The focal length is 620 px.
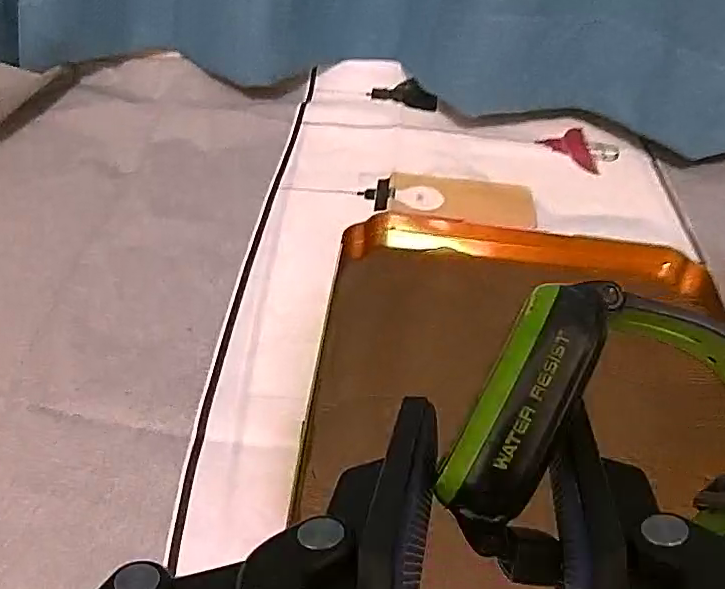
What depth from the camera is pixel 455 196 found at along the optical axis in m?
0.462

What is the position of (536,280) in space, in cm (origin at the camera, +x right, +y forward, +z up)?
(11.5, 39.8, 0.9)

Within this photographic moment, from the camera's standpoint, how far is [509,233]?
409mm

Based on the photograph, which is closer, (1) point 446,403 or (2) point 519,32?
(1) point 446,403

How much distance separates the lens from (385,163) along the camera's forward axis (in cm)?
49.2

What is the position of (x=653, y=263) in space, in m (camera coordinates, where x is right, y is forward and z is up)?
(0.204, 0.401, 0.021)

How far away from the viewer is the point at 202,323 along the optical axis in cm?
36.6

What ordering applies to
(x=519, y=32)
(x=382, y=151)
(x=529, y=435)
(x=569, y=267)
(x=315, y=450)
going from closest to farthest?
1. (x=529, y=435)
2. (x=315, y=450)
3. (x=569, y=267)
4. (x=519, y=32)
5. (x=382, y=151)

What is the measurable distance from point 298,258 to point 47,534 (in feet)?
0.773

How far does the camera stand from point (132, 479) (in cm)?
29.0

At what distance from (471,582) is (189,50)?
521 millimetres

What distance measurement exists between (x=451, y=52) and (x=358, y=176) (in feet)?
0.434

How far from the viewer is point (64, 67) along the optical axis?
0.553 m

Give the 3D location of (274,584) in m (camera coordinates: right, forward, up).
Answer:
(-0.013, 0.076, -0.038)

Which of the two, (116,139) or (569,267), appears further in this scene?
(116,139)

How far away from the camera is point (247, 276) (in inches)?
15.61

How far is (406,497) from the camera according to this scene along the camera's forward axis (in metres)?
0.095

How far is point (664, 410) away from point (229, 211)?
324 mm

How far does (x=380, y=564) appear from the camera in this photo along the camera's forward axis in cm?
7.9

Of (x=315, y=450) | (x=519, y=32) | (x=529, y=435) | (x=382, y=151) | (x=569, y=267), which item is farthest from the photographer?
(x=382, y=151)

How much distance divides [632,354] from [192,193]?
0.334 m

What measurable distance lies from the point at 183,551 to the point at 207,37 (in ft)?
1.465
